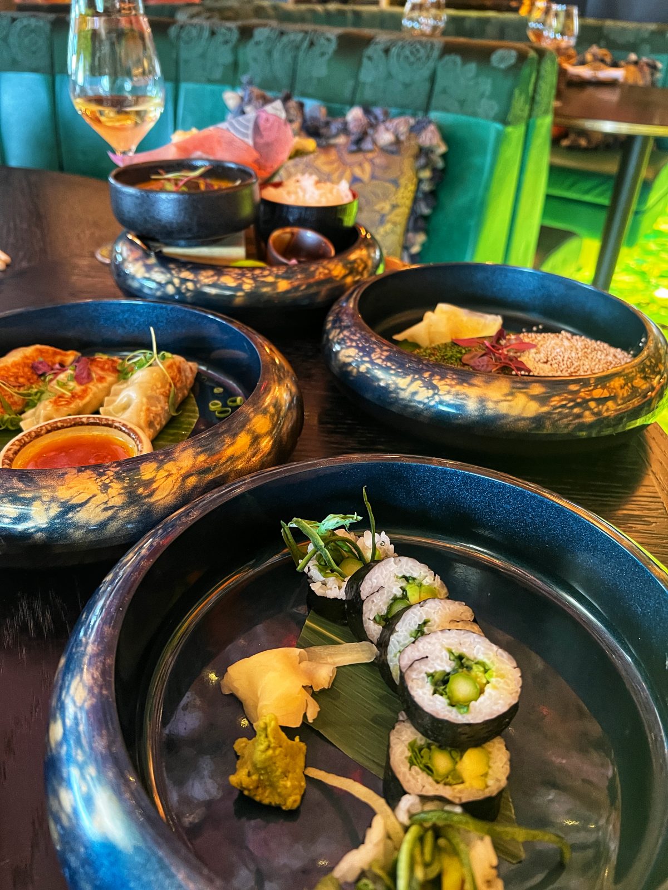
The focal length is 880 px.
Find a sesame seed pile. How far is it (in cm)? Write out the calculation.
Position in the image: (570, 355)
Opposite edges: (522, 354), (632, 357)
Size in the image = √((632 - 522)² + (357 - 354)²) = 110 px
True size ≈ 7.4 cm
Depth = focal length · true size / size in the image = 880 · 7.4 / 110 = 59.2 cm
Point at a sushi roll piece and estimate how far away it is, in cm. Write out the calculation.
Position in the image: (458, 688)
Opposite edges: (401, 654), (511, 718)
Size in the image = √((511 - 401)² + (718 - 654)²) = 127 px
True size ≈ 5.3 cm
Depth = focal length · true size / size in the image = 880 · 5.3 / 127 = 36.7 cm
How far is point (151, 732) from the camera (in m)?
0.37
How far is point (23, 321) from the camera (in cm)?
55.9
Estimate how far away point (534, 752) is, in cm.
37.9
